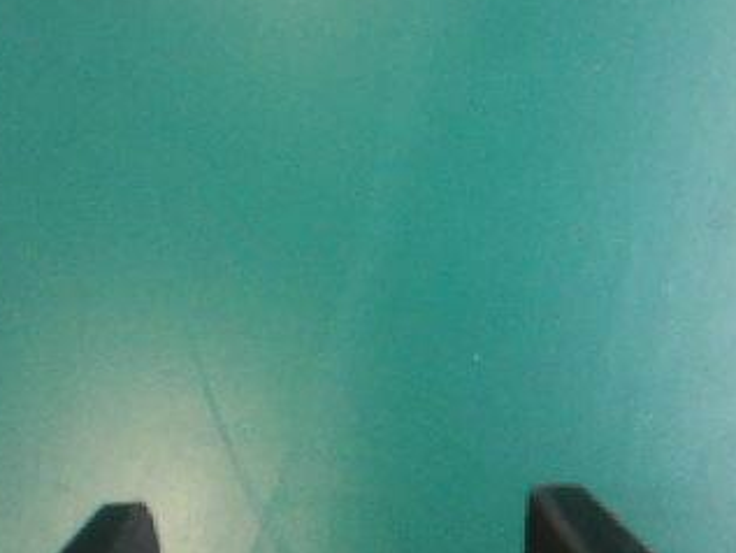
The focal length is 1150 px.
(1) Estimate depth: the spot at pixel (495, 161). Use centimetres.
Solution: 29.3
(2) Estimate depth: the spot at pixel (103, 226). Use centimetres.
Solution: 31.4
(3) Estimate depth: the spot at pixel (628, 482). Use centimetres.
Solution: 27.4
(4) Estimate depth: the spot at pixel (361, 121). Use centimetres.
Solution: 30.3
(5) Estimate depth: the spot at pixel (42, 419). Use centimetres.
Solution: 30.8
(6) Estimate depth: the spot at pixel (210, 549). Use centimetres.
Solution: 29.2
